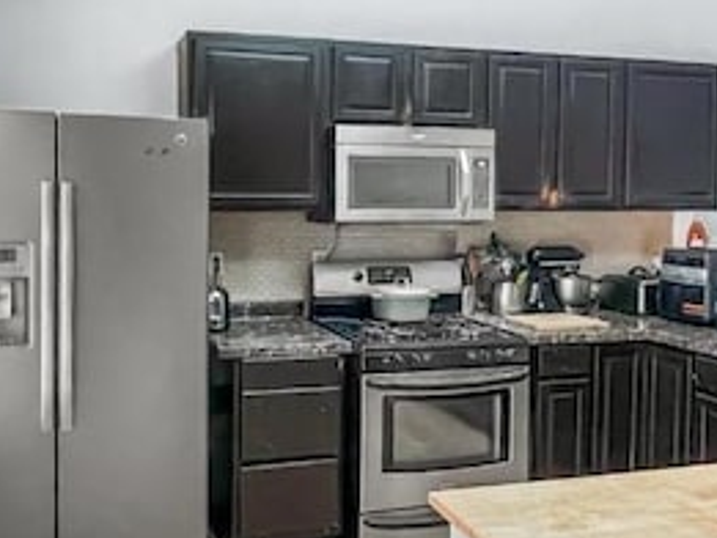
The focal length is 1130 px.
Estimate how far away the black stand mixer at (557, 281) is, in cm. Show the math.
Edges: (557, 242), (557, 311)
Physical size: about 31.6 cm
Apparent size = 311 - 242 = 69 px
Distance = focal length * physical size / apparent size = 1130 * 31.6 / 69 = 517.5 cm
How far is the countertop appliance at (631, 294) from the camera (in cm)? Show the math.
Edges: (597, 292), (657, 291)
Physical size: about 27.8 cm
Apparent size = sqrt((657 - 597)^2 + (292 - 291)^2) = 60 px
Distance = focal length * physical size / apparent size = 1130 * 27.8 / 60 = 523.6 cm
